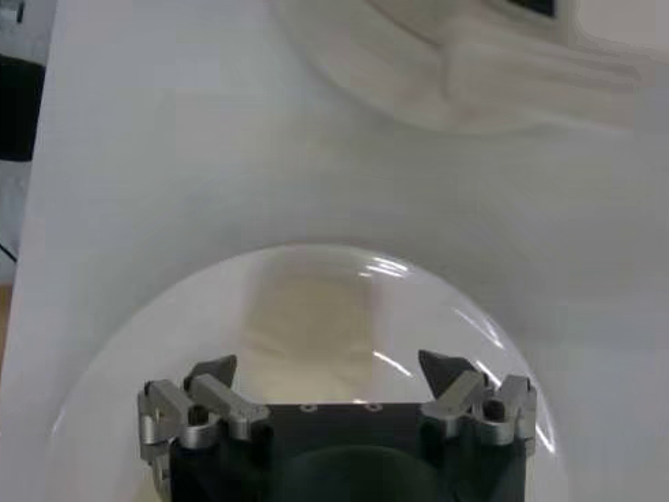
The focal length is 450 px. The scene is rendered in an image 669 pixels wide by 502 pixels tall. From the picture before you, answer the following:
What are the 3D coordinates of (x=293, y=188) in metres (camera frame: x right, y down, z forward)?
(-0.027, -0.040, 0.294)

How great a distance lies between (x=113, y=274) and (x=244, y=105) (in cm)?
13.7

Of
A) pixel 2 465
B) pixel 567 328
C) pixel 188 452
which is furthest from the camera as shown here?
pixel 567 328

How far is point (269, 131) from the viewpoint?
0.295 m

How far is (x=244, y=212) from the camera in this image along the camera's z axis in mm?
288

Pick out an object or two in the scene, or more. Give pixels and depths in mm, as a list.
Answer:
- plate (293, 293): 275 mm

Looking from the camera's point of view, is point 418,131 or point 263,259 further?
point 418,131

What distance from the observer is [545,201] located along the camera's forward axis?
12.53 inches

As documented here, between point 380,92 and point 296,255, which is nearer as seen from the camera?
point 296,255

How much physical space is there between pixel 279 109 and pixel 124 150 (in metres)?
0.103

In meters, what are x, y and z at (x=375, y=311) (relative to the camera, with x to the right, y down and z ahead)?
(0.025, 0.038, 0.284)

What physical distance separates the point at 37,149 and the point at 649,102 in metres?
0.420

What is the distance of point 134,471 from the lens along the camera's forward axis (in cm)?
25.9

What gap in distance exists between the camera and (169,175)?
0.284 metres

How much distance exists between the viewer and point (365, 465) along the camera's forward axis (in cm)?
12.8

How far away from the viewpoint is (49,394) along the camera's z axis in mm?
262

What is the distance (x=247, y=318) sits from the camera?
0.894 feet

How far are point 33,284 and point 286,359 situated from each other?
16.2cm
